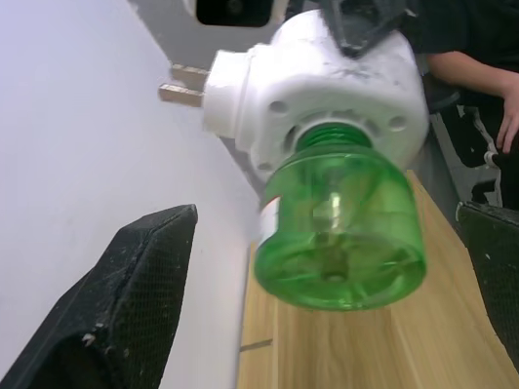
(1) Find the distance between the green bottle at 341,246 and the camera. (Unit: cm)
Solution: 8.8 centimetres.
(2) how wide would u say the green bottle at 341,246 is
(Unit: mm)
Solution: I'd say 39 millimetres.
